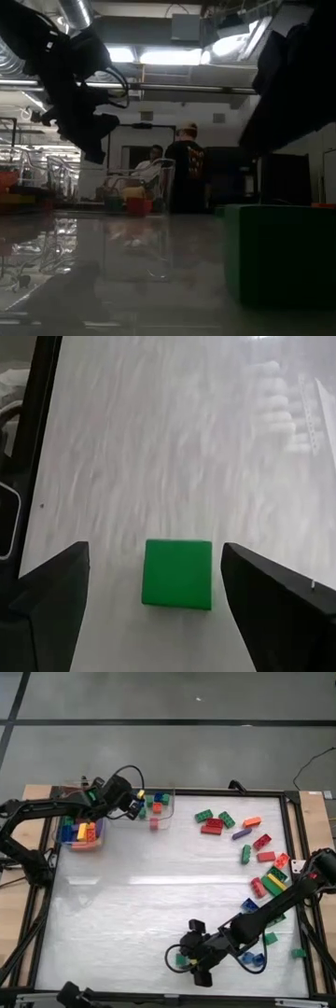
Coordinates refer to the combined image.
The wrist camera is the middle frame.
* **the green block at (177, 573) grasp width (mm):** 30
